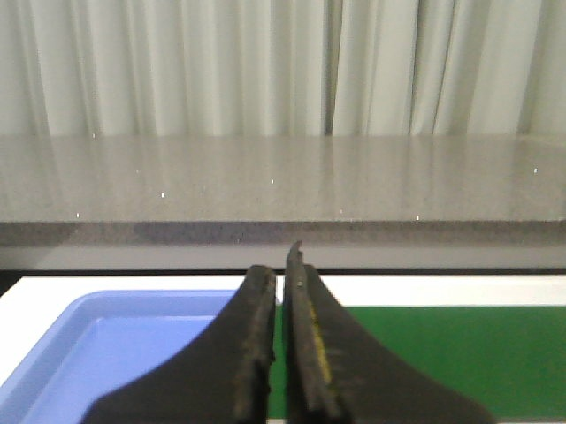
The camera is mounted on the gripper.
> Tell me which of the spot at pixel <28, 54> and the spot at pixel <542, 253> sits nearer to the lens.
The spot at pixel <542, 253>
> Check: the spot at pixel <126, 94> nearer than 3000 mm to camera? (yes/no)
Yes
> Based on this photo, what's the distance between the spot at pixel <126, 94> and the spot at pixel <28, 54>?
256 mm
> If I drew a straight line from the spot at pixel <414, 135> to the spot at pixel <319, 62>, how long would it be?
330 mm
> How far is the spot at pixel <414, 135> from where the picture was taken?
1193 mm
